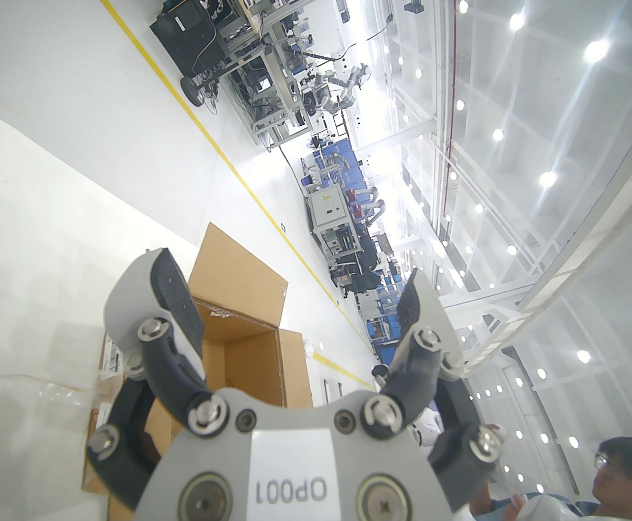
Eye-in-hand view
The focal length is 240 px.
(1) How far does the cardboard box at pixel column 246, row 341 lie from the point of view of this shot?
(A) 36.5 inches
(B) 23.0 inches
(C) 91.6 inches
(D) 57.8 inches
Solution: B
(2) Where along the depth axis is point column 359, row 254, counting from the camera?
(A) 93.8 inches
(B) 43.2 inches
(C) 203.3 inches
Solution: C
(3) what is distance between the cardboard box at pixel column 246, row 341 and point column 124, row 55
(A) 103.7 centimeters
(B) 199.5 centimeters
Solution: B
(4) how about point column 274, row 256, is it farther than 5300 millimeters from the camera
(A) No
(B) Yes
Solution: A
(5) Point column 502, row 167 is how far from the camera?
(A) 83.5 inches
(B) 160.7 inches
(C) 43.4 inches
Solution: B
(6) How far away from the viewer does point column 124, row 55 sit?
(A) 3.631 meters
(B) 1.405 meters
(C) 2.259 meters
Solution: B
